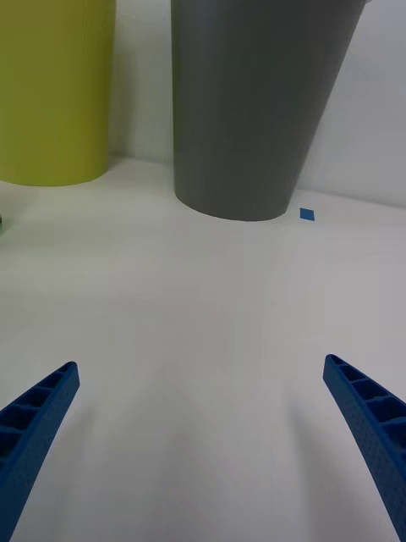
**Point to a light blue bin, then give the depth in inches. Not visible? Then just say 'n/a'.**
n/a

**Locate the light green bin with one point. Not visible? Then just say 'n/a'.**
(52, 94)

